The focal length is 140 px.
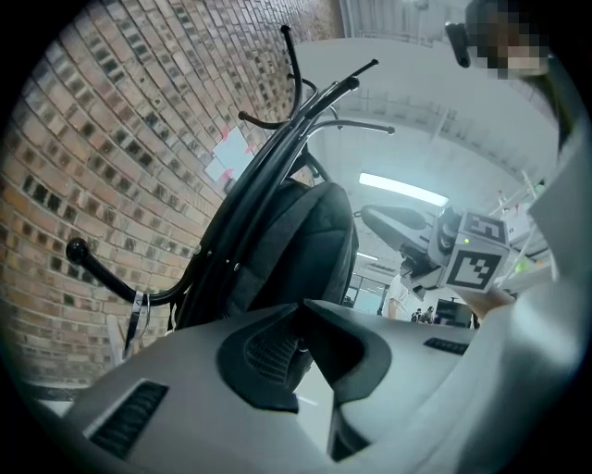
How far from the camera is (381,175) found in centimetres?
142.5

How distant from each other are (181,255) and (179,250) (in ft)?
0.11

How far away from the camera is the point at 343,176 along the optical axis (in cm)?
214.4

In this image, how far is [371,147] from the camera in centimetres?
147.8

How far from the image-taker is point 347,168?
77.93 inches

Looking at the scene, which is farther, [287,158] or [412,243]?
[287,158]

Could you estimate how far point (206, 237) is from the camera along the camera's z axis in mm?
137

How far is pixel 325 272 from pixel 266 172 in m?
0.15

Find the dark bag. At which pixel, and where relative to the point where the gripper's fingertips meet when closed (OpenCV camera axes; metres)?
(296, 242), offset (-0.009, -0.046, 0.059)

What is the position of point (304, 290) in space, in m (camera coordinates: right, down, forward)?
(0.009, 0.063, 0.157)

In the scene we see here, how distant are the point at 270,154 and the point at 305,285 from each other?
0.18m

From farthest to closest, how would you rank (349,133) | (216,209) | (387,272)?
1. (387,272)
2. (349,133)
3. (216,209)

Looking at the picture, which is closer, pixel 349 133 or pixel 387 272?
pixel 349 133

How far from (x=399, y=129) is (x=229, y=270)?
6.260 feet

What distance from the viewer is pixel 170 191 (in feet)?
1.42

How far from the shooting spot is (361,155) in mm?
1649

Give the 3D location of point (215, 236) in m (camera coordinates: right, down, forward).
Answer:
(-0.091, 0.000, 0.144)

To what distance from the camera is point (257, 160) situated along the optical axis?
0.17 metres
